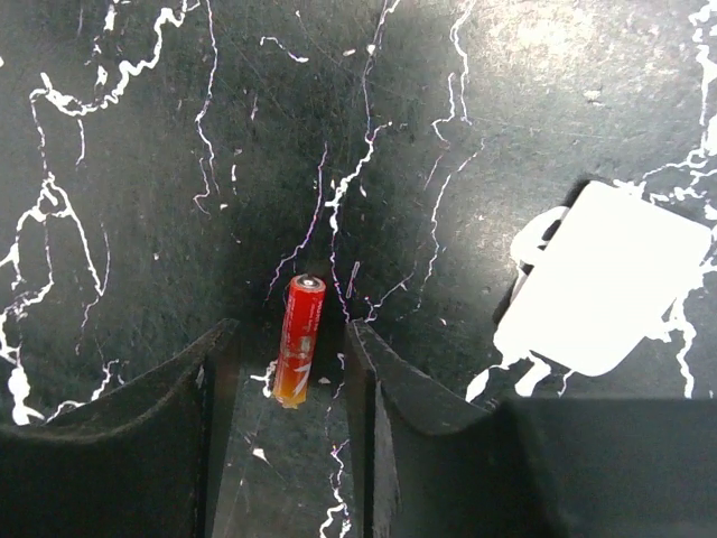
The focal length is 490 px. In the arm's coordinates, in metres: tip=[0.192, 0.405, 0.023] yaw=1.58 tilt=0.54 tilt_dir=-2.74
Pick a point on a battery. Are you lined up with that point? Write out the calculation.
Battery: pixel (308, 288)
Spot straight below the gripper: (288, 331)
Error right in the picture ~ 0.006 m
Error up in the picture ~ 0.016 m
Picture right, in the arm's axes = (cos(yaw), sin(yaw)) = (cos(1.58), sin(1.58)) = (-0.009, 1.000)
Picture up, in the arm's axes = (-sin(yaw), cos(yaw)) = (-1.000, -0.009)
Move = error right * picture right + error up * picture up = 0.006 * (-0.009, 1.000) + 0.016 * (-1.000, -0.009) = (-0.016, 0.006) m
New position = tip + move = (0.192, 0.405) + (-0.016, 0.006) = (0.176, 0.411) m
Length of the move = sqrt((-0.016)**2 + 0.006**2) = 0.017 m
Lined up (within 0.02 m)? 0.017 < 0.02, so yes
